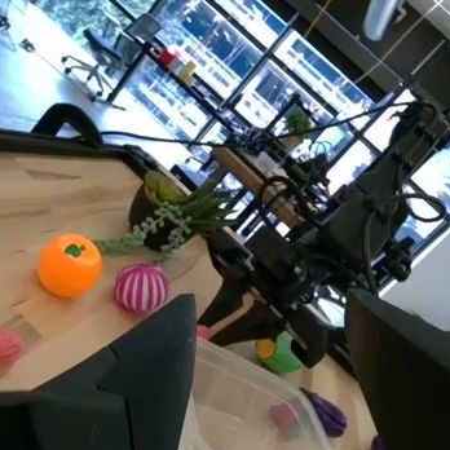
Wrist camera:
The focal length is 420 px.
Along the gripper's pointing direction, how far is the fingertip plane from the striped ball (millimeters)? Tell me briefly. 271 millimeters in the pointing direction.
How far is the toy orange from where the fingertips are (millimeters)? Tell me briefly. Distance is 279 millimeters.
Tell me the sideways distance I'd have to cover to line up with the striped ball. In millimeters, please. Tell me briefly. It's 97 millimeters left.
